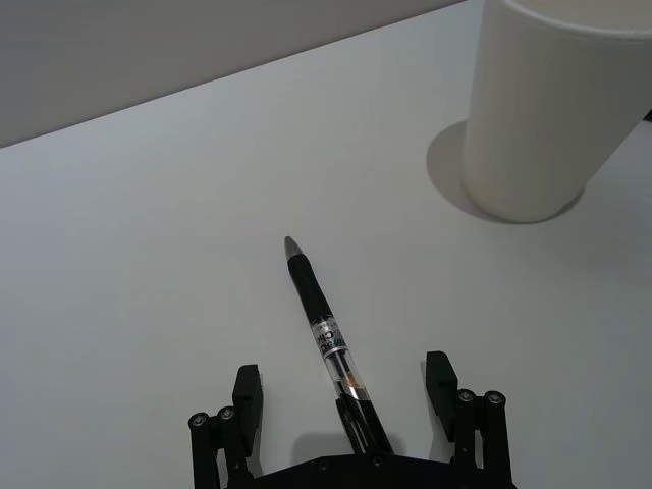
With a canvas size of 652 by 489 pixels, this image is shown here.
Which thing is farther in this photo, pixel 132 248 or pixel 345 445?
pixel 132 248

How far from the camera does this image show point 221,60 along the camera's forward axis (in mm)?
297

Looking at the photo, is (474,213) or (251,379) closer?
(251,379)

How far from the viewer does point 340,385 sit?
0.556 feet

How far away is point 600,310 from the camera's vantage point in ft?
0.623

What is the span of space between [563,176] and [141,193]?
9.02 inches

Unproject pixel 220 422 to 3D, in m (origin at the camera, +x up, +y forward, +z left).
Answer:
(-0.068, 0.149, 0.040)

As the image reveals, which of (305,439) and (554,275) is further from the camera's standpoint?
(554,275)

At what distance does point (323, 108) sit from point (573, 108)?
0.170 meters

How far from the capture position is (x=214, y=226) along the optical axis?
0.749ft

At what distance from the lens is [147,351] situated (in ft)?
0.621

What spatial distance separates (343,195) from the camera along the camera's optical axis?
237mm

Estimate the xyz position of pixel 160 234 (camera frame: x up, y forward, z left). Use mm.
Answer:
(2, 227, 95)

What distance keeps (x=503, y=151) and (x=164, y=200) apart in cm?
18.8

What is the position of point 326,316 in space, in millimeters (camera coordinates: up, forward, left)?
(-35, 184, 1)

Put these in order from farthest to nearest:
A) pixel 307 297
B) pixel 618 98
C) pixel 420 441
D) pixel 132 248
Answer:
pixel 132 248 > pixel 307 297 > pixel 420 441 > pixel 618 98

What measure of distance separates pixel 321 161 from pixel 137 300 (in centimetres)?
13.2

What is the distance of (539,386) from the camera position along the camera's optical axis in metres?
0.172

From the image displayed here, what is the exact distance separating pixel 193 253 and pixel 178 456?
100mm

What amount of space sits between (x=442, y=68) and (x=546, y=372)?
0.227 m

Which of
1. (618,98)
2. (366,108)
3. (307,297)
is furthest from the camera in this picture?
(366,108)

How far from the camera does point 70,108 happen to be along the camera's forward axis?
0.902 ft

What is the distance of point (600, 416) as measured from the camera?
164mm
